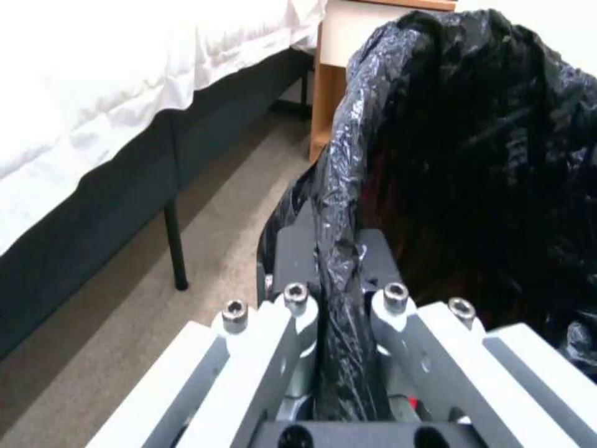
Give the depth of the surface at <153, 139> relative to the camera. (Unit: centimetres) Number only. 47.3
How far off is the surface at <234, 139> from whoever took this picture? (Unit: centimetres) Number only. 76.0
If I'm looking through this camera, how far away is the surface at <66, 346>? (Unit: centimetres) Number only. 56.0
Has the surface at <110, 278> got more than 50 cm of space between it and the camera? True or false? true
